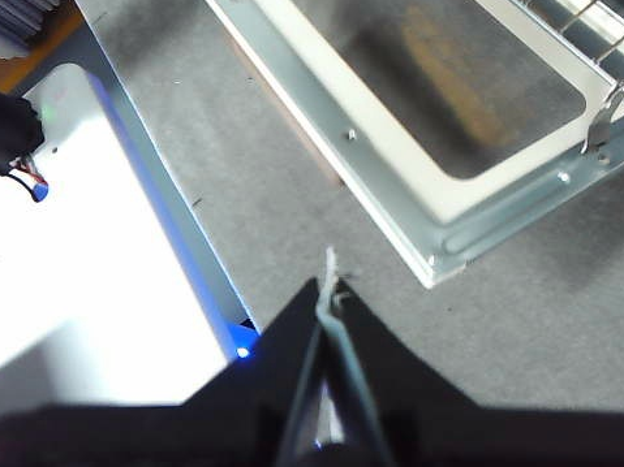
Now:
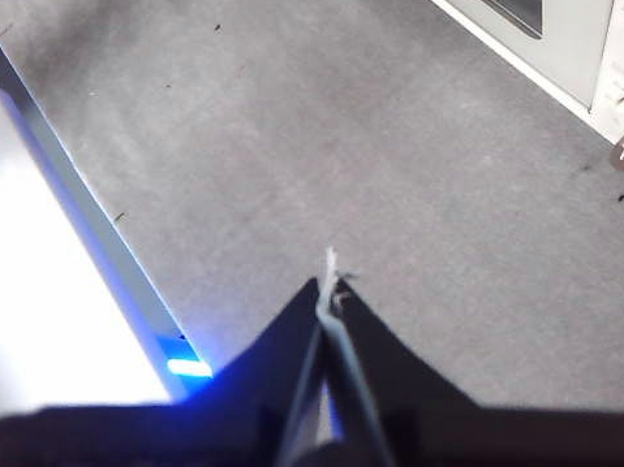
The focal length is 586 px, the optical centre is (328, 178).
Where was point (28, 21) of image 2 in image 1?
[120, 10]
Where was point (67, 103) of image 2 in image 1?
[153, 90]
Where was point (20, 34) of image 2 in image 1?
[112, 22]
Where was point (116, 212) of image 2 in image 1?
[194, 198]
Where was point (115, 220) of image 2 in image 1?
[192, 205]
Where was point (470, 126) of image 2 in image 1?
hidden
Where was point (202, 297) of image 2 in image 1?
[272, 286]
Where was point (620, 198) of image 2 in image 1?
out of view
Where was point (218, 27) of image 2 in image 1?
hidden
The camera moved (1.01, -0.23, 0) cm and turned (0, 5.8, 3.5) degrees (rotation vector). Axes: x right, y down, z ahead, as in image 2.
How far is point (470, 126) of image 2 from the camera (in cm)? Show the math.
In image 1: hidden, so can't triangulate
Estimated depth ≈ 36.3 cm
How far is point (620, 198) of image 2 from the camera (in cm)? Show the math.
In image 1: out of view, so can't triangulate
Estimated depth ≈ 32.6 cm
